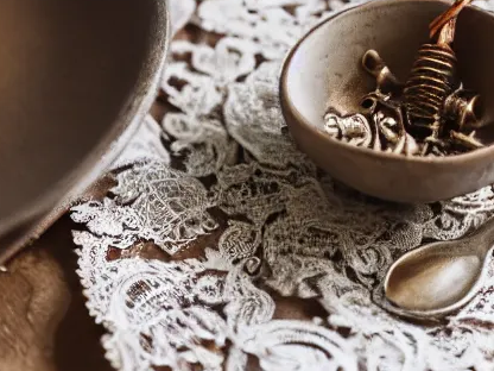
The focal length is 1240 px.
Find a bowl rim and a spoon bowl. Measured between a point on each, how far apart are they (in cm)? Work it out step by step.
Bowl rim: at (422, 159), depth ≈ 43.4 cm
Spoon bowl: at (437, 276), depth ≈ 45.2 cm
Gap across the image ≈ 4.3 cm
Depth gap = 45.2 - 43.4 = 1.8 cm
Total distance = sqrt(gap across the image^2 + depth gap^2) = sqrt(4.3^2 + 1.8^2) = 4.7 cm
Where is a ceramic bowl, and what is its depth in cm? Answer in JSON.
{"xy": [399, 45], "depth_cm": 50.3}
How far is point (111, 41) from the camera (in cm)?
46.5
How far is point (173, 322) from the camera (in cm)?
45.0
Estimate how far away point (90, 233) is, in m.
0.47
